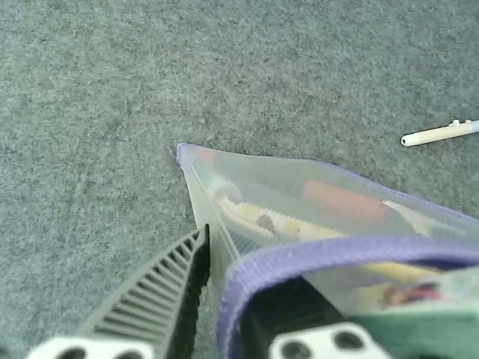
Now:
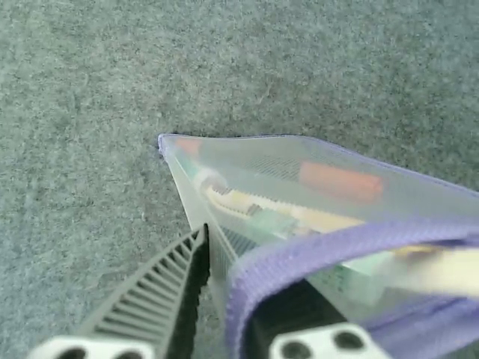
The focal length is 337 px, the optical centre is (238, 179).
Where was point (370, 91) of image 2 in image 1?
[394, 111]
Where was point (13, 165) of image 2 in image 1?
[66, 159]
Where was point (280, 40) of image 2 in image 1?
[311, 63]
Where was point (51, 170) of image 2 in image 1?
[100, 166]
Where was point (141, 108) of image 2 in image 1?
[185, 114]
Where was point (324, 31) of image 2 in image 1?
[350, 58]
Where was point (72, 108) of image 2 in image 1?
[124, 111]
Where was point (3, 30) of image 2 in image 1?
[68, 43]
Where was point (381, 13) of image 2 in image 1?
[400, 46]
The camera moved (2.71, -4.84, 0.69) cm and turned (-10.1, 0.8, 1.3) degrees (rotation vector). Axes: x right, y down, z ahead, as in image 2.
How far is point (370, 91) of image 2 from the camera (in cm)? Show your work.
Match in image 1: (394, 111)
Lens distortion: small
With the camera's turn undone = (394, 111) rotated by (10.1, -0.8, -1.3) degrees = (394, 43)
Parallax in y = 43 - 91 = -48 px
Pixels from centre = 43 - 179 = -136 px
Depth = (focal length * move down - pixels from centre * move ahead) / parallax = (337 * (-4.84) - (-136) * 0.69) / (-48) = (-1631.08 - (-93.84)) / (-48) = -1537.24 / (-48) = 32.0 cm
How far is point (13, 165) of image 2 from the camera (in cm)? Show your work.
Match in image 1: (66, 159)
Lens distortion: small
With the camera's turn undone = (66, 159) rotated by (10.1, -0.8, -1.3) degrees = (54, 102)
Parallax in y = 102 - 165 = -63 px
Pixels from centre = 102 - 179 = -77 px
Depth = (focal length * move down - pixels from centre * move ahead) / parallax = (337 * (-4.84) - (-77) * 0.69) / (-63) = (-1631.08 - (-53.13)) / (-63) = -1577.95 / (-63) = 25.0 cm
